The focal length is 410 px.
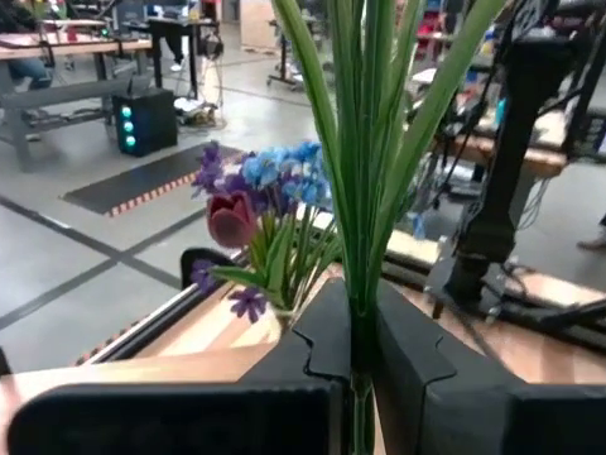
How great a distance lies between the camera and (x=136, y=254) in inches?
88.36

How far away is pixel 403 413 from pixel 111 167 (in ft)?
11.483

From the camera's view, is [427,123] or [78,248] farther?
[78,248]

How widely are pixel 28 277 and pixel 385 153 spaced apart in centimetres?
236.7

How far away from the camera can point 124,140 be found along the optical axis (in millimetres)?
3430

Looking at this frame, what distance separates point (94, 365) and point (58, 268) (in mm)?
2038

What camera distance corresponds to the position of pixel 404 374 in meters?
0.073

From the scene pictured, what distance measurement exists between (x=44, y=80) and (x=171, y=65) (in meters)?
1.408

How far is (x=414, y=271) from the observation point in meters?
0.761

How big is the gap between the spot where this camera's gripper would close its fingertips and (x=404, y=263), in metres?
0.690

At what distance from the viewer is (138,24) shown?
366.0cm

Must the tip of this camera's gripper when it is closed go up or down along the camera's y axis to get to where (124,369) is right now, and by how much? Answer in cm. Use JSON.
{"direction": "down", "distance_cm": 10.2}

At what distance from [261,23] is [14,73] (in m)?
3.399

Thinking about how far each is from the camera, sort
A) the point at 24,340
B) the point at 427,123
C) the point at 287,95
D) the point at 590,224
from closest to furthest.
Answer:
the point at 427,123 < the point at 24,340 < the point at 590,224 < the point at 287,95

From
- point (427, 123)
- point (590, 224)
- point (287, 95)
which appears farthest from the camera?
point (287, 95)

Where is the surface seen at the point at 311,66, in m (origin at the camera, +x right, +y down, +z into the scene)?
(0.002, -0.035, 0.090)

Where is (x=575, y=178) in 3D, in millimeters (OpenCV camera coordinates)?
(2464, -441, 3550)

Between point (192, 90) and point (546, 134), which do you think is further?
point (192, 90)

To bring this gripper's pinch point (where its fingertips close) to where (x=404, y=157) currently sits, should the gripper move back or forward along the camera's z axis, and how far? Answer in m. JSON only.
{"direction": "back", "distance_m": 0.020}

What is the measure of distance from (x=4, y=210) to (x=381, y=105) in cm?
307.5

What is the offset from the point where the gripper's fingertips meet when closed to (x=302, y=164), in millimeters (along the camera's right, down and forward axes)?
(-16, -83, 306)

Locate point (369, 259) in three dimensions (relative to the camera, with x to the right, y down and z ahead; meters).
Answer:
(0.015, 0.007, 0.094)

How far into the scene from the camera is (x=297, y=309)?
0.448 m

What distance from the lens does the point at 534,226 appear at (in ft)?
8.926

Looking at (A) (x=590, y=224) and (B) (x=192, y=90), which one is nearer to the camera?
(A) (x=590, y=224)

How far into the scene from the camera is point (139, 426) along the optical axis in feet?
0.118

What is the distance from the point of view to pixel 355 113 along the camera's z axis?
0.086m
